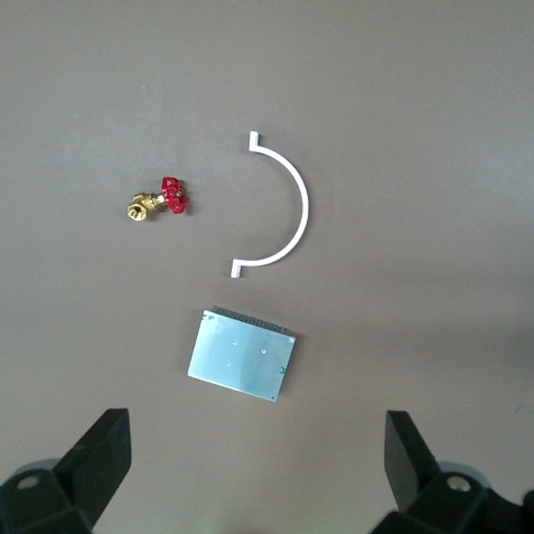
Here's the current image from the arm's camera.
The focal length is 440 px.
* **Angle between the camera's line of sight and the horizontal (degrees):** 81
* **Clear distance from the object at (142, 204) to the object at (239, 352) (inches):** 5.9
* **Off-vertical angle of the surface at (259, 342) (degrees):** 90
